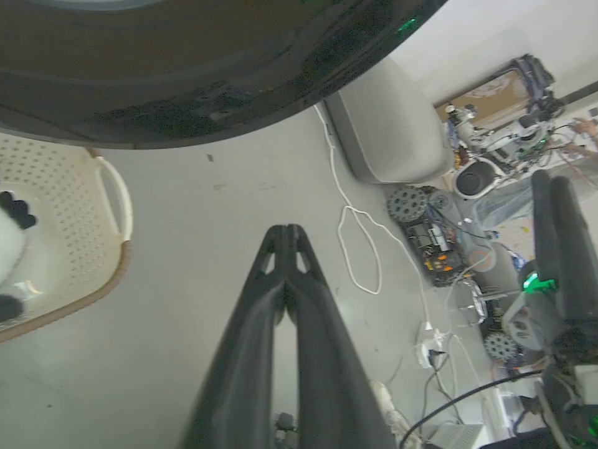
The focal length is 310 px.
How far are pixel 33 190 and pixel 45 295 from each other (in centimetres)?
15.1

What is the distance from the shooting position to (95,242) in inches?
15.31

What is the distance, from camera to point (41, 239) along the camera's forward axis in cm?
41.7

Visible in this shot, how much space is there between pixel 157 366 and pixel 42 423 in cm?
16.2

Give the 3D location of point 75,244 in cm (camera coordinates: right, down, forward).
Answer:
(-31.1, 2.9, 41.1)

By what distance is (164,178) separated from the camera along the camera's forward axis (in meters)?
0.627

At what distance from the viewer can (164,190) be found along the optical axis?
61.7 cm

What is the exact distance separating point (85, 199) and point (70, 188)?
0.032 m

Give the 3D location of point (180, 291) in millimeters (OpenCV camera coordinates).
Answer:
(-225, 128, 574)

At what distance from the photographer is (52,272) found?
0.411 metres

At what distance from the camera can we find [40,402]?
36.8cm

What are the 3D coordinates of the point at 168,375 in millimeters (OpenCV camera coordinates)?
(-220, 255, 506)

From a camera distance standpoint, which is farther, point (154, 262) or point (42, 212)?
point (154, 262)

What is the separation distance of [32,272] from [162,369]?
247mm

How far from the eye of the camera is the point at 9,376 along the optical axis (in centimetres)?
35.3

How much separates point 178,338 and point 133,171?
1.062 feet

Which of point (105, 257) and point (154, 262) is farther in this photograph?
point (154, 262)

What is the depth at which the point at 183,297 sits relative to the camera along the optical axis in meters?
0.574

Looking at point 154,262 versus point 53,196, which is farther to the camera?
point 154,262

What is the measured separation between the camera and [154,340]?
0.508 metres

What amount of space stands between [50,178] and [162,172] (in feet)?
0.781
